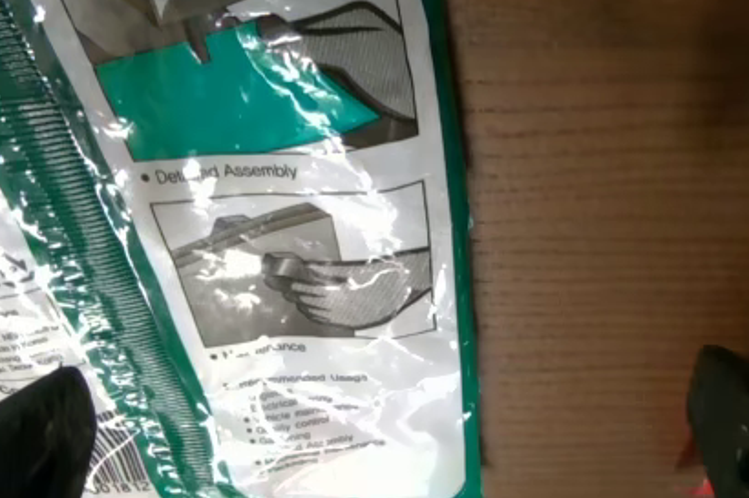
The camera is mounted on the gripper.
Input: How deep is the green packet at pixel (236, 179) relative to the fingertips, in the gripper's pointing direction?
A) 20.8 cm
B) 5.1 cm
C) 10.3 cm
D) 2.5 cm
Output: D
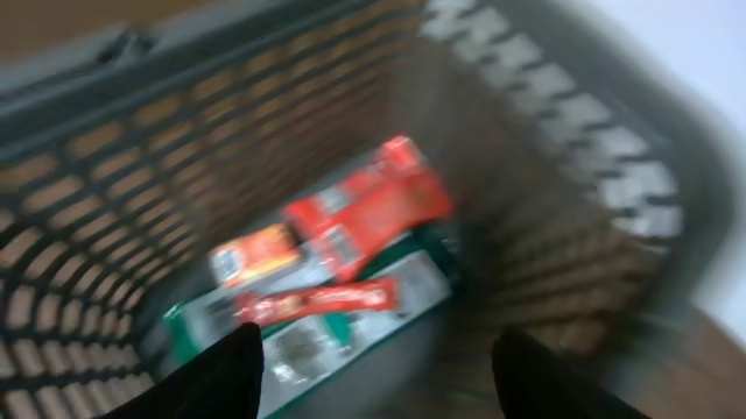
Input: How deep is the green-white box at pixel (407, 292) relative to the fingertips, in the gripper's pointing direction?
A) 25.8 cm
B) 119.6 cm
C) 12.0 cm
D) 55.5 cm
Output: A
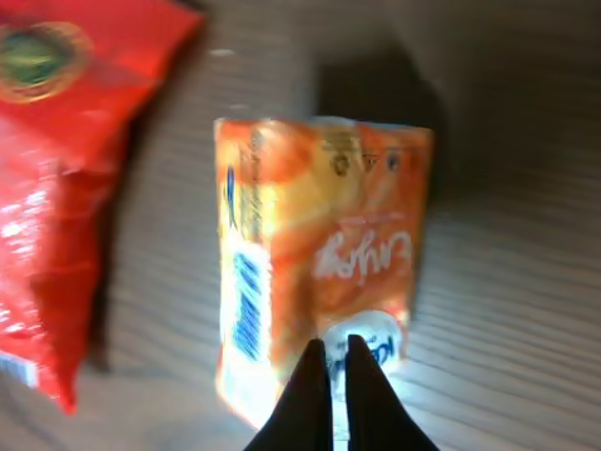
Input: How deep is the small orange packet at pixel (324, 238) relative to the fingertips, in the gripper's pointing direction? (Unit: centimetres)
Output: 1.2 cm
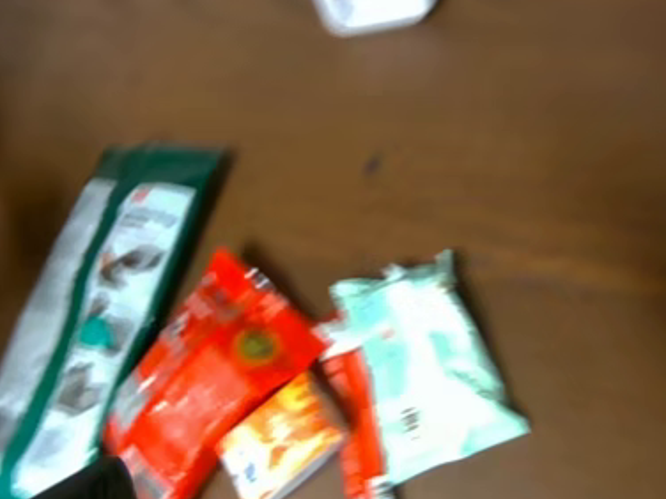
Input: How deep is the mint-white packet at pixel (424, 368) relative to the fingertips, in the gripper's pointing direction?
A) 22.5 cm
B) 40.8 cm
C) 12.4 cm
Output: A
